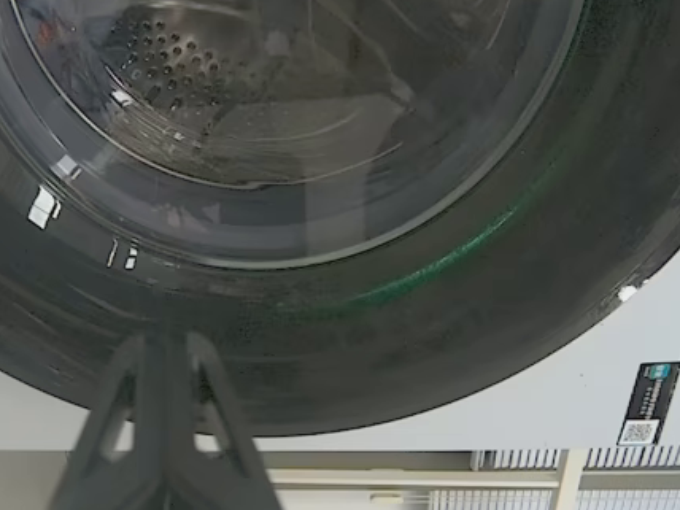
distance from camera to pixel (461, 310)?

39.4 cm.

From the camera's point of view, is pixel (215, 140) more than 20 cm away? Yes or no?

Yes.

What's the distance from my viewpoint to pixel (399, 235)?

39.3 cm.

